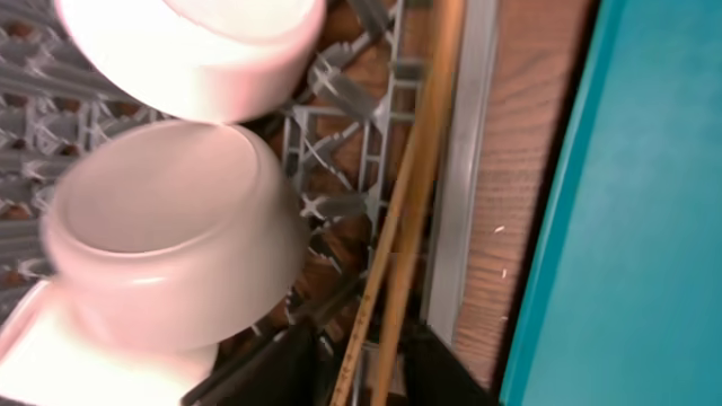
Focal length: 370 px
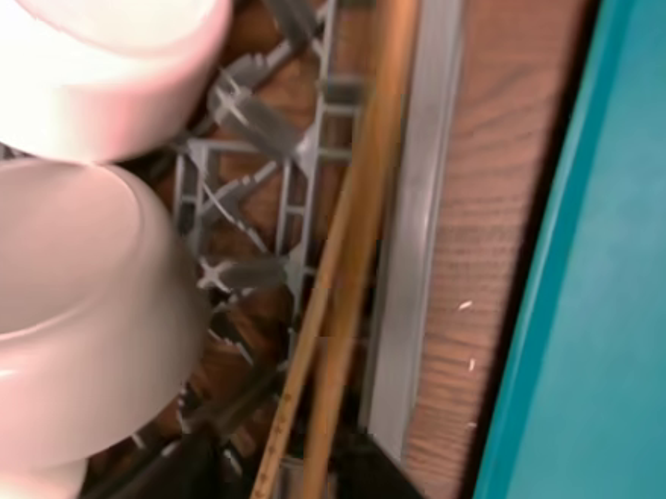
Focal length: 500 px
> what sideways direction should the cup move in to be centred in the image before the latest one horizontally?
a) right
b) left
a
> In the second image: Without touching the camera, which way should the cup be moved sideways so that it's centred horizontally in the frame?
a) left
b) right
b
